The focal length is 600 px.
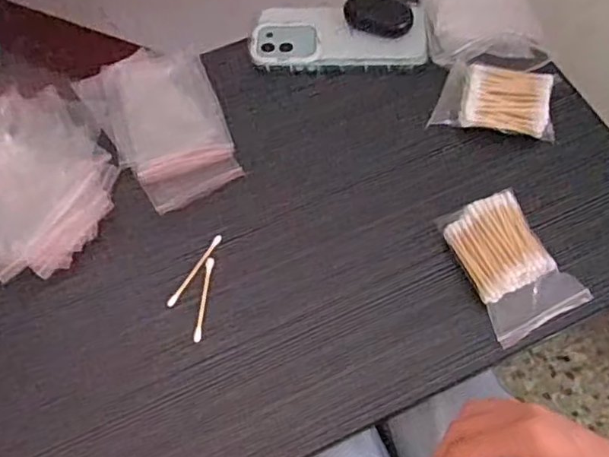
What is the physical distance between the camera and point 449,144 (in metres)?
0.52

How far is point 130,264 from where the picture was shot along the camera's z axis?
1.607ft

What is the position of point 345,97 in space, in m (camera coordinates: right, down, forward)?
(0.039, -0.118, 0.556)

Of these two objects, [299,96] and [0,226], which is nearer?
[0,226]

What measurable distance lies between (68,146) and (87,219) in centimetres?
7.3

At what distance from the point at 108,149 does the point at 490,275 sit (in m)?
0.34

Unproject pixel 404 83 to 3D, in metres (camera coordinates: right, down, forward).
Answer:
(0.092, -0.131, 0.552)

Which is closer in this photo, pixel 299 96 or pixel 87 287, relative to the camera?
pixel 87 287

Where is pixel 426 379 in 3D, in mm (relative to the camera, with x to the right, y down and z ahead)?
(89, 111, 421)

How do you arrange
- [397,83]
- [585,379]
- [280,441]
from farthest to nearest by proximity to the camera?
[585,379] > [397,83] > [280,441]

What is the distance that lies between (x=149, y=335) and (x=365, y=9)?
0.36m

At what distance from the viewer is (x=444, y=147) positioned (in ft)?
1.71

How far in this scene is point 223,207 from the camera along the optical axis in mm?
511

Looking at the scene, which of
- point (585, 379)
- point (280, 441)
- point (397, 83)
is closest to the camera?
point (280, 441)

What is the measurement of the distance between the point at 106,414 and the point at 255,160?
0.24 m

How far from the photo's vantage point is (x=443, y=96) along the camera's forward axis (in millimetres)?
533

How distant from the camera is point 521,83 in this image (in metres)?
0.51

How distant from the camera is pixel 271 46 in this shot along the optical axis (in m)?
0.58

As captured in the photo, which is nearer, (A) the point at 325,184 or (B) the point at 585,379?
(A) the point at 325,184

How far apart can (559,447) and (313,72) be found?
39.4 cm

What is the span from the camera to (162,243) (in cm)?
49.8

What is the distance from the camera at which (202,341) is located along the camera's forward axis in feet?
1.48

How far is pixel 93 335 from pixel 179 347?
65 mm
